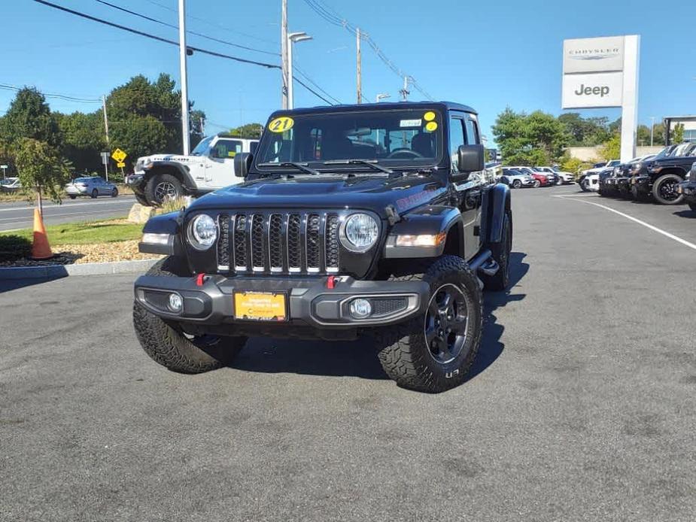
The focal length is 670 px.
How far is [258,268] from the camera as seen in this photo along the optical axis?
4.06 metres

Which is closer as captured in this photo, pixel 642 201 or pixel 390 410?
pixel 390 410

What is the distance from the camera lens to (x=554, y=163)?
77938 mm

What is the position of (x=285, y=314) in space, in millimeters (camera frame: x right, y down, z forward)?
(-350, 302, 3771)

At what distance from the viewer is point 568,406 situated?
4.01 meters

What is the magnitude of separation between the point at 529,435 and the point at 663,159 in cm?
1812

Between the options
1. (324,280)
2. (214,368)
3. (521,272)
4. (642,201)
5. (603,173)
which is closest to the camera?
(324,280)

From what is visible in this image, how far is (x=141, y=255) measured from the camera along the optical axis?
10.9 meters

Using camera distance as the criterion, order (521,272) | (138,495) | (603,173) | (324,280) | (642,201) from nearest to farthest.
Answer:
(138,495), (324,280), (521,272), (642,201), (603,173)

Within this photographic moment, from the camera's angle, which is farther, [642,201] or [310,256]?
[642,201]

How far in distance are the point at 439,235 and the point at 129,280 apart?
6.24 metres

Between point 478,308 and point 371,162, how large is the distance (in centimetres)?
149

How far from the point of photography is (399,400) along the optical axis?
417cm

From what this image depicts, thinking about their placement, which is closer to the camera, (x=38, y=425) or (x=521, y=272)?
(x=38, y=425)

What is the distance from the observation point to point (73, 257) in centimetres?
1076

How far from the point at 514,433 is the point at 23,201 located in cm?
4079

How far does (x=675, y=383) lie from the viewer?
14.3 ft

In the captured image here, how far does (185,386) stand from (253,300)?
1.10 meters

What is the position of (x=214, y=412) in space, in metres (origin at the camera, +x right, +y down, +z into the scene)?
(-0.81, 0.91, 4.05)

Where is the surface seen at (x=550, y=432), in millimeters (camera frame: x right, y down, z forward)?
(1095, 926, 3639)

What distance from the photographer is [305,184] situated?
455 cm

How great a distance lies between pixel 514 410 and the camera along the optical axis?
156 inches

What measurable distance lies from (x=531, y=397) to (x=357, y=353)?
4.88 ft
